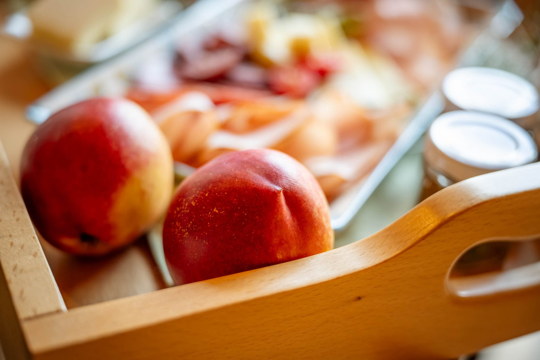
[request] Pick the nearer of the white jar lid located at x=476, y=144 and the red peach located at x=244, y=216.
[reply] The red peach
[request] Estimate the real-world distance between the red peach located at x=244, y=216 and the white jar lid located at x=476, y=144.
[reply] About 14.0 centimetres
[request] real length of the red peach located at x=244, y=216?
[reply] About 6.6 centimetres
